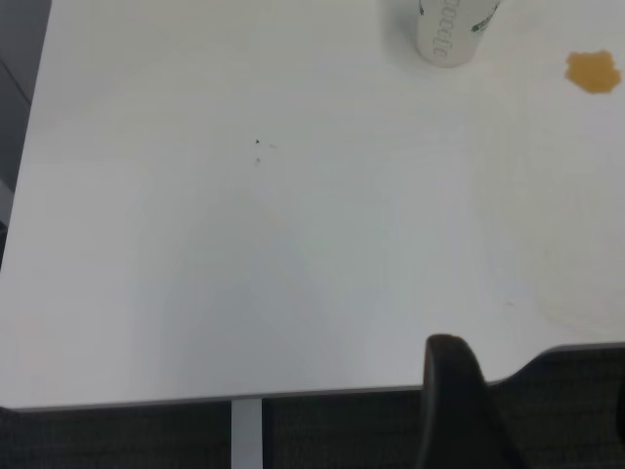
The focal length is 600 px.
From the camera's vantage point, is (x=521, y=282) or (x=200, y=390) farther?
(x=521, y=282)

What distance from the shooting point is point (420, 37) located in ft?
1.910

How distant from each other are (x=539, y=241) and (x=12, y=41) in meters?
0.868

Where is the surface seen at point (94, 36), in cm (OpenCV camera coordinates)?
(-23.2, -21.2, 62.3)

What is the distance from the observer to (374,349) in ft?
1.553

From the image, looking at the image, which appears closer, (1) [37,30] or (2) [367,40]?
(2) [367,40]

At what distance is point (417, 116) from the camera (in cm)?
57.1

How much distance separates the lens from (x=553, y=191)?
53.3 centimetres

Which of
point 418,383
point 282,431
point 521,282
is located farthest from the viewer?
point 282,431

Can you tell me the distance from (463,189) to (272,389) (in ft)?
0.793

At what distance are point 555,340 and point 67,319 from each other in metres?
0.389

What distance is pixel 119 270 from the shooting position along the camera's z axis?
0.506m

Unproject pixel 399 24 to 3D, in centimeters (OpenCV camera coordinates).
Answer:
(8.3, -22.5, 62.3)

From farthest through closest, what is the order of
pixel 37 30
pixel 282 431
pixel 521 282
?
pixel 282 431
pixel 37 30
pixel 521 282

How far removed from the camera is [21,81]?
1014 millimetres

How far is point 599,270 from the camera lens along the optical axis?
1.640ft

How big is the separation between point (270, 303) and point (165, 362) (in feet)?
0.308

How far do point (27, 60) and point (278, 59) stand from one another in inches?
23.65

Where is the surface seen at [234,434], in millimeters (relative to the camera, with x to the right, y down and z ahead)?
(-172, 393, 1227)

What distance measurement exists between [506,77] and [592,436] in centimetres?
90.9

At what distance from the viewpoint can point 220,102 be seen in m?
0.582

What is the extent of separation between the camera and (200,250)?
51.3cm

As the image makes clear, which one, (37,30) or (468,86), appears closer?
(468,86)
